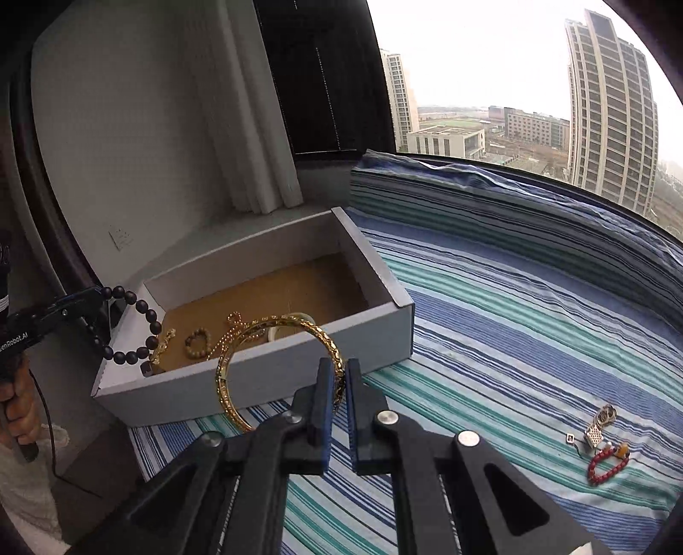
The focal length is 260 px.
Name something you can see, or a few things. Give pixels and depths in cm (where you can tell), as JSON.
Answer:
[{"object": "gold chain-pattern bangle", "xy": [272, 322]}, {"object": "striped bed", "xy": [512, 320], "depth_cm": 33.7}]

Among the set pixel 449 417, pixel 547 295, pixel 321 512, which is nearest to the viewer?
pixel 321 512

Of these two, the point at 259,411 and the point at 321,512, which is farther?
the point at 259,411

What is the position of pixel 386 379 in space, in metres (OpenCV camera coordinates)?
(0.061, 0.108, 0.319)

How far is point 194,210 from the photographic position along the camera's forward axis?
893mm

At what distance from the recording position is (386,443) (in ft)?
0.228

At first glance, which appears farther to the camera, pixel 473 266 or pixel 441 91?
pixel 441 91

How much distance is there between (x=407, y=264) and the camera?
488mm

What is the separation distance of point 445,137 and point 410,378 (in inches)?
24.85

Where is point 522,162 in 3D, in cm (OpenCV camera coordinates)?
(46.5, -33.5, 47.9)

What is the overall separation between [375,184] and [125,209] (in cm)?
86.2

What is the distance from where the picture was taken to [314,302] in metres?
0.450

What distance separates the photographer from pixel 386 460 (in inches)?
2.52

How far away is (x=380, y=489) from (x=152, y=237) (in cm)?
104.1

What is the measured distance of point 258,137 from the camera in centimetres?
68.6

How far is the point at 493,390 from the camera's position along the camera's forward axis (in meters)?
0.269

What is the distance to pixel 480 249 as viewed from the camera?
0.482 meters

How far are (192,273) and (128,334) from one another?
191 mm
